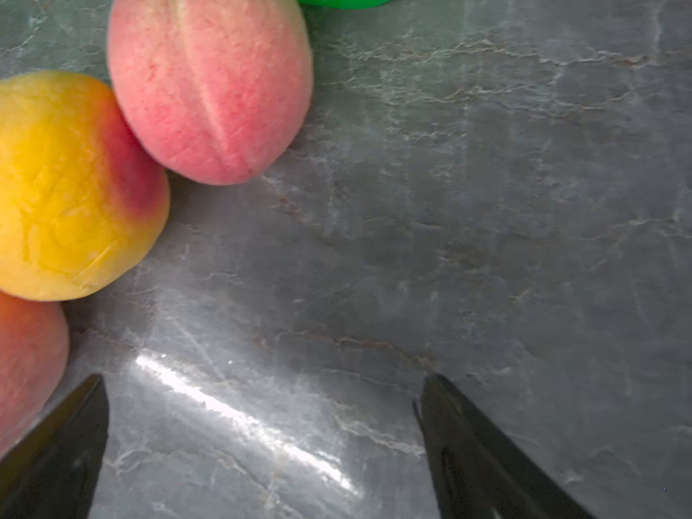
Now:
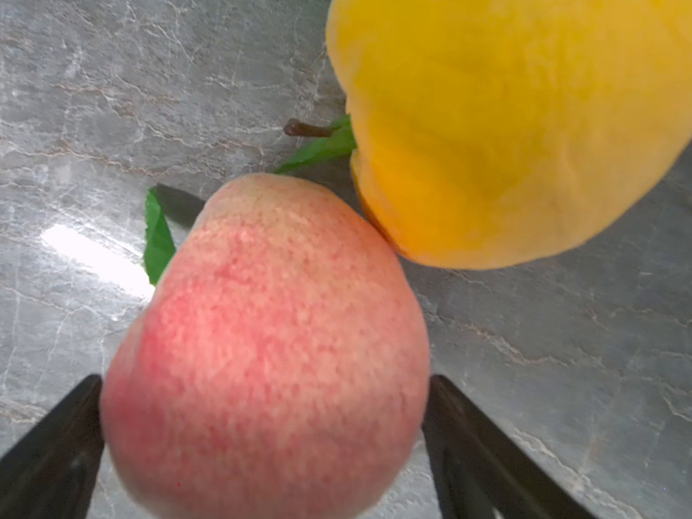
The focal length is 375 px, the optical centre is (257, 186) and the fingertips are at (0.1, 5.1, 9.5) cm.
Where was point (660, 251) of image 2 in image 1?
[307, 280]
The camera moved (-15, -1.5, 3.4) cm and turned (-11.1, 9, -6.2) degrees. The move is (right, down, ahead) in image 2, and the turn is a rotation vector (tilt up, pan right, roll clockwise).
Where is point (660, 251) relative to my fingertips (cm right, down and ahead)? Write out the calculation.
Match in image 1: (307, 280)
Lens distortion: small
Corrected for the turn = (307, 280) rotated by (11.1, -9, 6.2) degrees = (241, 207)
Disparity in x = 241 - 660 = -419 px
Pixels from centre = 241 - 257 = -16 px
Depth = (focal length · move right - pixels from centre · move ahead) / disparity = (375 · (-15) - (-16) · 3.4) / (-419) = (-5625 - (-54.4)) / (-419) = -5570.6 / (-419) = 13.3 cm
Right of the camera = (x - centre x) · depth / focal length = (660 - 257) · 13.3 / 375 = 14.3 cm
Down from the camera = (y - centre y) · depth / focal length = (251 - 186) · 13.3 / 375 = 2.3 cm
Offset = (right, down, depth) - fingertips = (14.3, 2.3, 13.3) - (0.1, 5.1, 9.5) = (14.2, -2.8, 3.8) cm
Would the fingertips close on that exact spot? no
